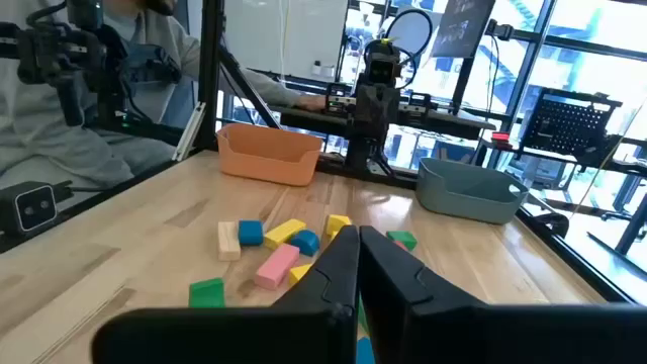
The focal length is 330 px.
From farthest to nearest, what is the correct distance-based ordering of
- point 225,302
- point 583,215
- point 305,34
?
point 583,215, point 305,34, point 225,302

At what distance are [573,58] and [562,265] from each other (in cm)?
351.1

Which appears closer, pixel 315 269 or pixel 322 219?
pixel 315 269

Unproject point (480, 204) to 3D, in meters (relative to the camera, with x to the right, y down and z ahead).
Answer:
(0.289, 0.042, 0.625)

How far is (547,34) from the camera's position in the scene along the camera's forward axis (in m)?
3.170

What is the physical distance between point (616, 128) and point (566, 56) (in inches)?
59.21

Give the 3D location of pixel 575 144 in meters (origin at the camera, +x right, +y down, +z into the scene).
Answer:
(1.583, -0.247, 2.091)

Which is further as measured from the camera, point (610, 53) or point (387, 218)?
point (610, 53)

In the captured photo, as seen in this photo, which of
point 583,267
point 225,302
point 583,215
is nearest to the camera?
point 225,302

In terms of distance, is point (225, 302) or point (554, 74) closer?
point (225, 302)

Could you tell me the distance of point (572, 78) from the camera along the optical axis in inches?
124.27

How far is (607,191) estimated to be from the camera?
3.368 metres

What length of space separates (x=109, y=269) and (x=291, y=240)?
20.6cm

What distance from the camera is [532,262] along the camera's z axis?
526 mm

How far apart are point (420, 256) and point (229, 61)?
1.841 feet

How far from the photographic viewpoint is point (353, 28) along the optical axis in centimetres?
310.1

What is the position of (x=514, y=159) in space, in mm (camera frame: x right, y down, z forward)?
(1782, -224, 3153)

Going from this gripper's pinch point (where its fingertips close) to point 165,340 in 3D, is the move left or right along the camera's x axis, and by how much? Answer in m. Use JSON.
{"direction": "left", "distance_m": 0.029}

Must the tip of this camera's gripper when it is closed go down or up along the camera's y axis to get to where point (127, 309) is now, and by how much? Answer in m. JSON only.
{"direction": "down", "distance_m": 0.097}

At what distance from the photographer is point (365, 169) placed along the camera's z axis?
772 mm

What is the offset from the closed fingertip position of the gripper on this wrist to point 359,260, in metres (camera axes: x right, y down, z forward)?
(-0.003, 0.001, -0.028)

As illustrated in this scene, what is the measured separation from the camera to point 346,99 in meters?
0.603

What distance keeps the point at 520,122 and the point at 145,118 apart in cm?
358.6

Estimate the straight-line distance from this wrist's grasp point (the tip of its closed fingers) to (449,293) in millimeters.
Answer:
48

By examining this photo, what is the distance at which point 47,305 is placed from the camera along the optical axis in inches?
11.16

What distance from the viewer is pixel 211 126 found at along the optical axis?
0.758 meters

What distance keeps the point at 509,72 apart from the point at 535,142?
1531mm
